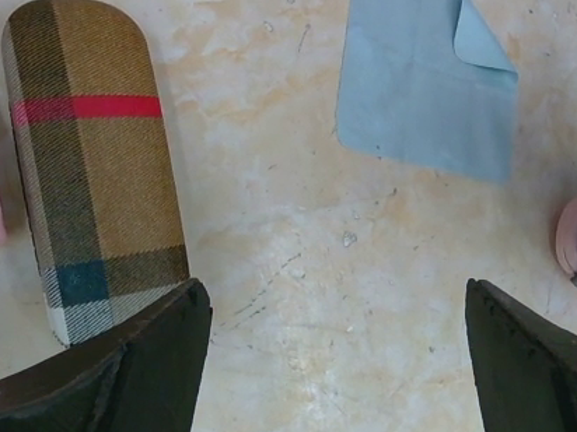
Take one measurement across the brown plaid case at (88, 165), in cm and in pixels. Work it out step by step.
Physical span: about 6.0 cm
Endpoints: (22, 177), (168, 151)
Span in the image = sqrt((168 - 22)^2 + (177 - 151)^2) = 148 px
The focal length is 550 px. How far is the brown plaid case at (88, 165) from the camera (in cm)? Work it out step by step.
Distance = focal length * physical span / span in the image = 550 * 6.0 / 148 = 22.3 cm
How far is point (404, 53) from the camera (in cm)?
35.1
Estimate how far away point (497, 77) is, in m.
0.386
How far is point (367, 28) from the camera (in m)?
0.340
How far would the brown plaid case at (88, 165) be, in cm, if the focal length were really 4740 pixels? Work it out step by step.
Distance = focal length * physical span / span in the image = 4740 * 6.0 / 148 = 192.2 cm
